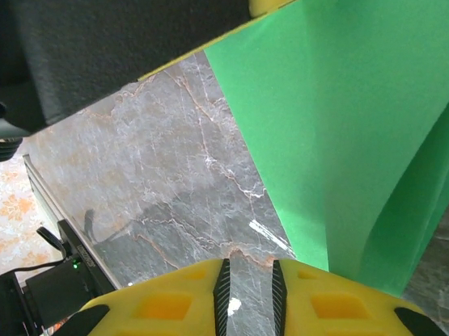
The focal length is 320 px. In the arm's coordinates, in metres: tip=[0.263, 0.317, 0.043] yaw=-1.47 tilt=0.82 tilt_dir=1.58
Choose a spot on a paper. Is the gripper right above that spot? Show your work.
Paper: at (361, 108)
Where the gripper would land: (306, 236)
Gap right in the picture ≈ 0.014 m
Gap up in the picture ≈ 0.048 m
Picture right, in the arm's axes = (cos(yaw), sin(yaw)) = (cos(-1.47), sin(-1.47)) = (0.101, -0.995)
Picture up, in the arm's axes = (-sin(yaw), cos(yaw)) = (0.995, 0.101)
Move = gap right · picture right + gap up · picture up = 0.014 · (0.101, -0.995) + 0.048 · (0.995, 0.101) = (0.049, -0.009) m
New position = tip + move = (0.263, 0.317) + (0.049, -0.009) = (0.312, 0.308) m
Distance to move = √(0.049² + (-0.009)²) = 0.050 m
Lined up (within 0.02 m)? 0.050 ≥ 0.02, so no
